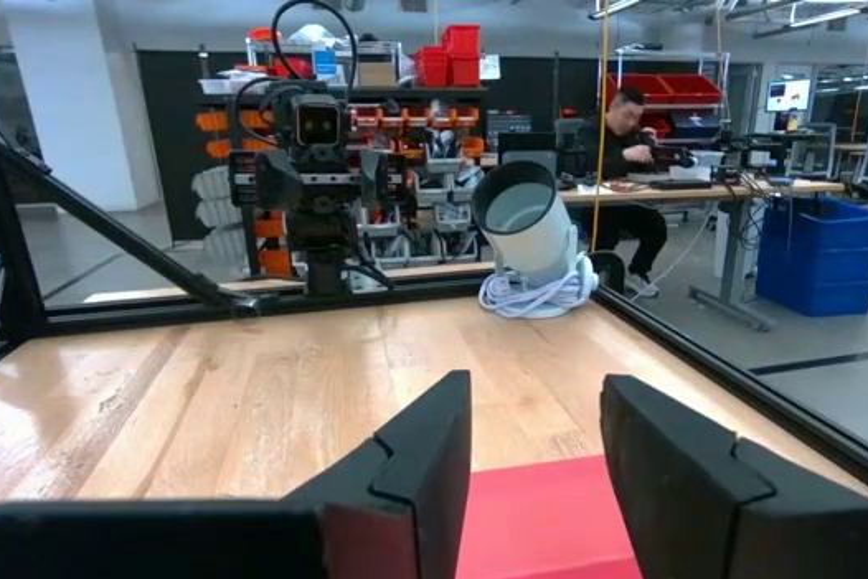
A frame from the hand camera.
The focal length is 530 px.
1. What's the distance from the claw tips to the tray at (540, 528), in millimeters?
around 260mm
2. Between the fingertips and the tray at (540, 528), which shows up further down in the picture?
the tray at (540, 528)
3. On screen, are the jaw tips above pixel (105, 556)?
yes
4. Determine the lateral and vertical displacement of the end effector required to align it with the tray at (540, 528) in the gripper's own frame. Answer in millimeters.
right: 25mm, down: 197mm
